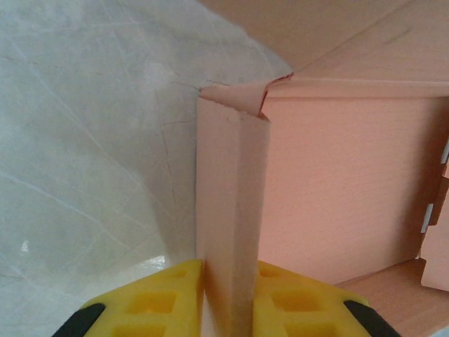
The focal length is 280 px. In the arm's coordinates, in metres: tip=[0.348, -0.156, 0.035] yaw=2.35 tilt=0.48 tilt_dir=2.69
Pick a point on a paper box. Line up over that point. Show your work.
Paper box: pixel (321, 175)
Where the gripper would land: (204, 249)
Error right in the picture ≈ 0.053 m
Error up in the picture ≈ 0.024 m
Picture right, in the arm's axes = (cos(yaw), sin(yaw)) = (cos(2.35), sin(2.35)) = (-0.703, 0.711)
Picture up, in the arm's axes = (-sin(yaw), cos(yaw)) = (-0.711, -0.703)
Move = error right × picture right + error up × picture up = 0.053 × (-0.703, 0.711) + 0.024 × (-0.711, -0.703) = (-0.054, 0.021) m
Goal = tip + move = (0.348, -0.156) + (-0.054, 0.021) = (0.294, -0.135) m
Distance to move = √((-0.054)² + 0.021²) = 0.058 m
Lined up to begin with (within 0.02 m)? 0.058 ≥ 0.02, so no
